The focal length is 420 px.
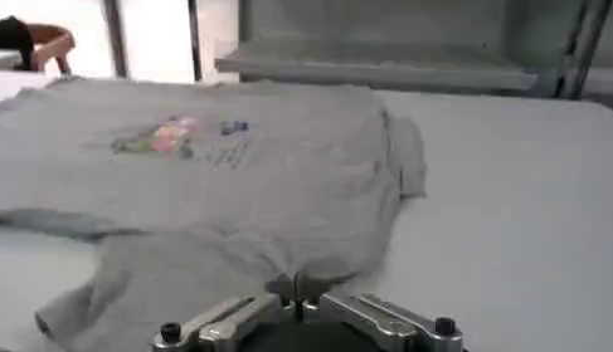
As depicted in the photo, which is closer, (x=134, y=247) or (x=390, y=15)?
(x=134, y=247)

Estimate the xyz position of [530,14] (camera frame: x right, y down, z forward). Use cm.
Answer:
(69.5, -50.1, 135.4)

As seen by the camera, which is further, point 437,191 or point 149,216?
point 437,191

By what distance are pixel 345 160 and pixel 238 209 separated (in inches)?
5.58

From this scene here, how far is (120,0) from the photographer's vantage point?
186.6 cm

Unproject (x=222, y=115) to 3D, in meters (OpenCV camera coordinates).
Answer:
(-0.116, -0.083, 0.572)

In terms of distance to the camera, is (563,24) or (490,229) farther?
(563,24)

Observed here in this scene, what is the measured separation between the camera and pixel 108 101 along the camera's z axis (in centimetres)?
61.6

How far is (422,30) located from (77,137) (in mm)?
1306

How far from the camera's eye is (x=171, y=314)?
23.1cm

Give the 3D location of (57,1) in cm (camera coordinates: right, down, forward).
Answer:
(-117.6, -82.1, 193.6)

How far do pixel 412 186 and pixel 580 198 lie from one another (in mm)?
147

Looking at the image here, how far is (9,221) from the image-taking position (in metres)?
0.315

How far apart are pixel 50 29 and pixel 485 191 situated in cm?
204.4

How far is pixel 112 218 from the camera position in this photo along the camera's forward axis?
0.320 metres

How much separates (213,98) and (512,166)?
0.424 meters

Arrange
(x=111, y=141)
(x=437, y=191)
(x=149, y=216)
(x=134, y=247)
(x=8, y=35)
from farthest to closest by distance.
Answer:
(x=8, y=35), (x=111, y=141), (x=437, y=191), (x=149, y=216), (x=134, y=247)

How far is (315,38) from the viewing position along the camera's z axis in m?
1.567

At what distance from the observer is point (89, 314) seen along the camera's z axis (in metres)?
0.225

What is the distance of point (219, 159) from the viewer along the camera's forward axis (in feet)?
1.427

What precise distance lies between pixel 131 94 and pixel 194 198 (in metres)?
0.378

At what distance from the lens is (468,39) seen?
4.890 ft

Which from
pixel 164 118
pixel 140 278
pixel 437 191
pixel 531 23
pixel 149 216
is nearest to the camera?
pixel 140 278
